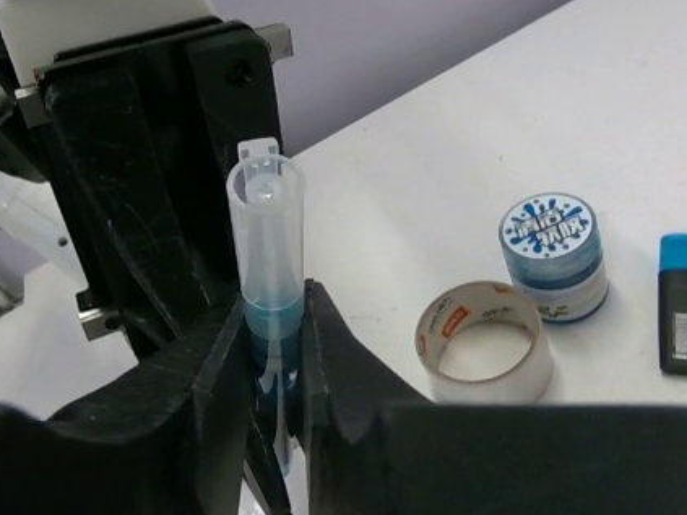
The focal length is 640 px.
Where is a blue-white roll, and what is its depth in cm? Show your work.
Pixel: (549, 231)
Edges: (542, 193), (564, 320)
Span in the image = sqrt((564 - 542)**2 + (320 - 193)**2) = 129 px
Actual span ~ 8.9 cm
Distance from the camera = focal length * actual span / span in the image = 640 * 8.9 / 129 = 44.2 cm
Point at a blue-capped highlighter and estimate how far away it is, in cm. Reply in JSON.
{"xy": [682, 280], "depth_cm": 41.9}
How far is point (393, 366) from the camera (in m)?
0.485
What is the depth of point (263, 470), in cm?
15.5
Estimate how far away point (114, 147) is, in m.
0.163
